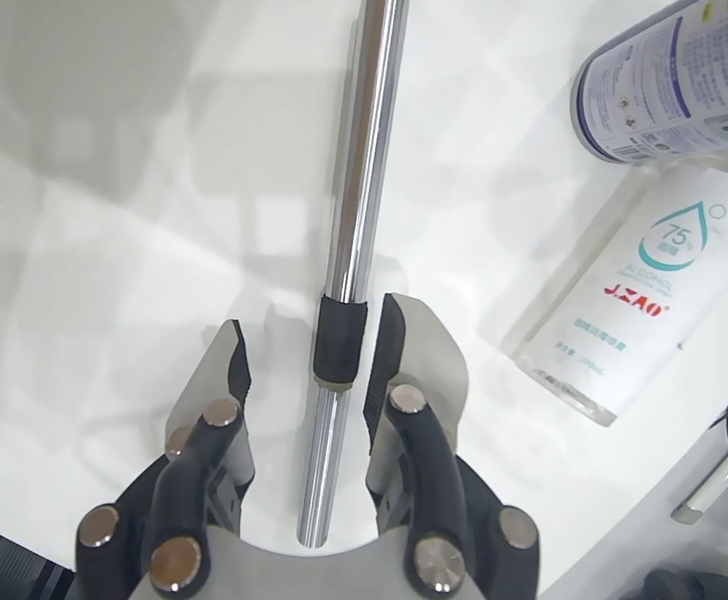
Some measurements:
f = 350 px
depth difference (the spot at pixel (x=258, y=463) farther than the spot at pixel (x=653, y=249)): 1.7 inches
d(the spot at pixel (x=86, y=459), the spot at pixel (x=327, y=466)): 4.9 inches
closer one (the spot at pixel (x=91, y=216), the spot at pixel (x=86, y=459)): the spot at pixel (x=91, y=216)
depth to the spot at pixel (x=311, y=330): 6.1 inches
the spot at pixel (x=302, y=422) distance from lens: 6.5 inches
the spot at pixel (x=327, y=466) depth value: 6.0 inches
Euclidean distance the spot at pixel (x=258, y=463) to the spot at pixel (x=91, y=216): 5.3 inches
